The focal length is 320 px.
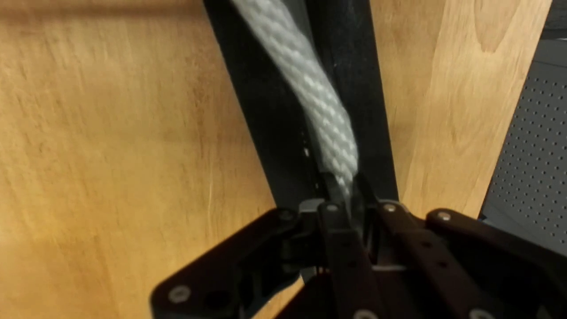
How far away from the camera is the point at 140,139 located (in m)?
0.209

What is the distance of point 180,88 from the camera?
198 millimetres

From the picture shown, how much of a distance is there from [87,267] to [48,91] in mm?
135

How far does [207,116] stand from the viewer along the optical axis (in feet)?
0.682

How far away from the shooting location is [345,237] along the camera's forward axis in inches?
3.98

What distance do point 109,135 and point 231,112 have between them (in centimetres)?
7.8

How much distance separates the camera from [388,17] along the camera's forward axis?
0.195 m

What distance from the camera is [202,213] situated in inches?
9.40

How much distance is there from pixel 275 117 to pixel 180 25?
0.085 metres

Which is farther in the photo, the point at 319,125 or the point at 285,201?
the point at 285,201

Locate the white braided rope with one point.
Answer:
(312, 89)

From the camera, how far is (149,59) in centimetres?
18.9

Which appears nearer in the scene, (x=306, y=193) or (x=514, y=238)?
(x=514, y=238)

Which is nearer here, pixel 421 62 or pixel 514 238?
pixel 514 238

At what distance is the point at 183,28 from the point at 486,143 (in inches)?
8.87

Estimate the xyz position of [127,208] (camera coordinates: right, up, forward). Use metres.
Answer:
(-0.111, -0.033, 0.229)

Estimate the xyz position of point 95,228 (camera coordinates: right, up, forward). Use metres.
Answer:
(-0.136, -0.048, 0.233)

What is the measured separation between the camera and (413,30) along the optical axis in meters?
0.201
